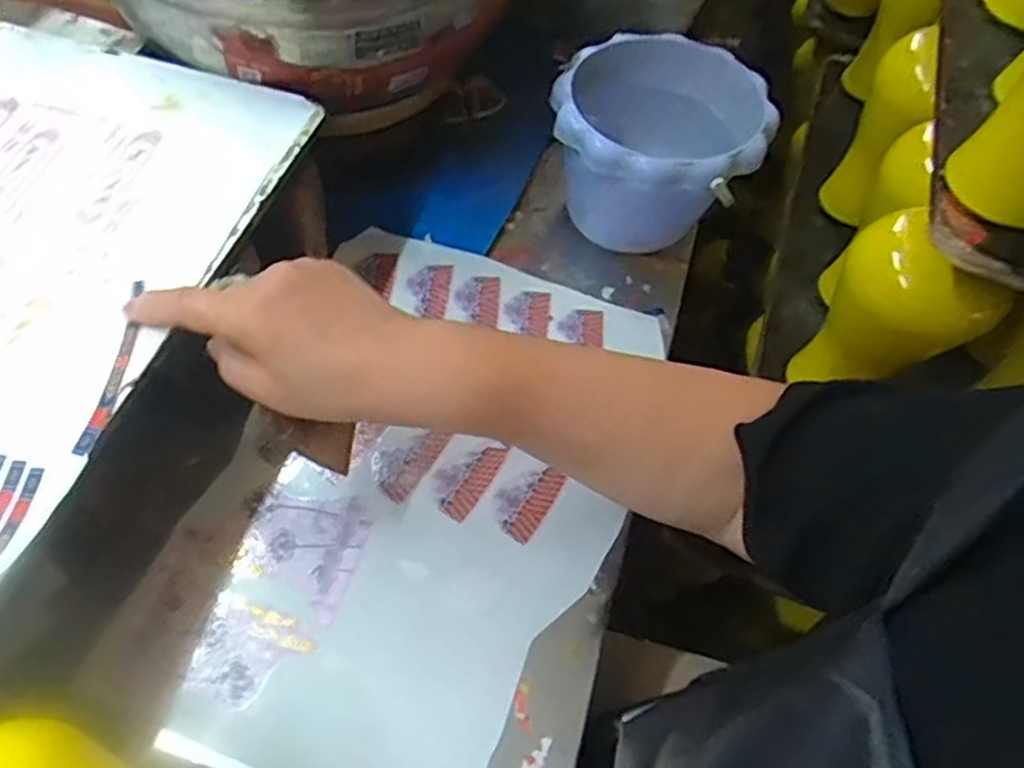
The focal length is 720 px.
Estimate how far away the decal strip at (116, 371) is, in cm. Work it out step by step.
Edges: (145, 286), (82, 456)
Actual size ≈ 9.5 cm
Size in pixels = √((145 − 82)² + (456 − 286)²) = 181 px
Depth = focal length × actual size ÷ size in pixels = 720 × 9.5 ÷ 181 = 37.8 cm
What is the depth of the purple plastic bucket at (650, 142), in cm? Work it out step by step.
Edges: (553, 128), (778, 128)
Actual size ≈ 18.3 cm
Size in pixels = 778 − 553 = 225 px
Depth = focal length × actual size ÷ size in pixels = 720 × 18.3 ÷ 225 = 58.6 cm
